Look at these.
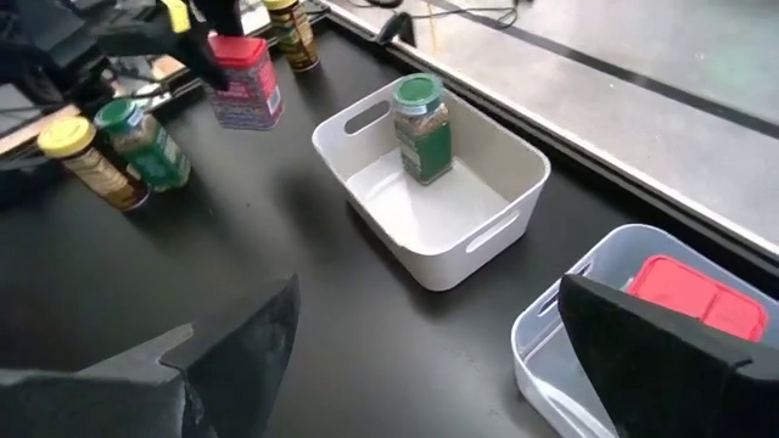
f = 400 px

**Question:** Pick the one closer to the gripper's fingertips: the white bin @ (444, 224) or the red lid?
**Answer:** The white bin

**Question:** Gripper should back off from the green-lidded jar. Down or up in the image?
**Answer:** Down

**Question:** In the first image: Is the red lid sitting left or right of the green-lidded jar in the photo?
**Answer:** Left

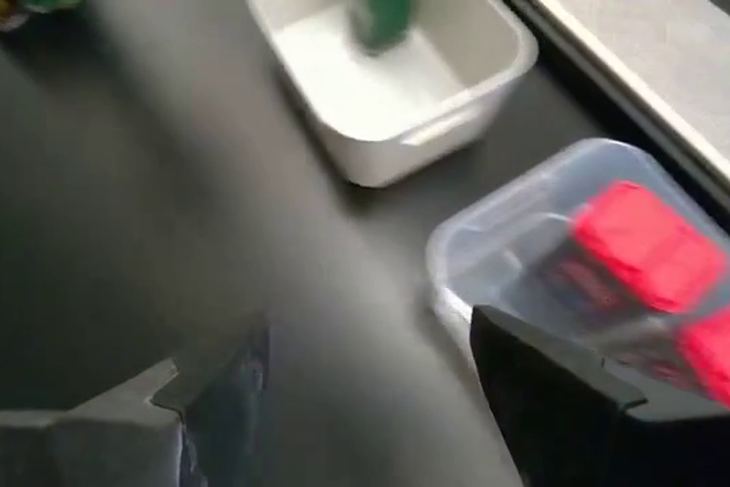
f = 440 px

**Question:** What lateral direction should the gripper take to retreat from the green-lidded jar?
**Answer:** Left

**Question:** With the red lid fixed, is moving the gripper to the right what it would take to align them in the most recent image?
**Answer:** Yes

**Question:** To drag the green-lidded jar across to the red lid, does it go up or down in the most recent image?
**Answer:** Down

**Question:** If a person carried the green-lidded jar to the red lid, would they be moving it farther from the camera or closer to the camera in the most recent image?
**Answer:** Closer

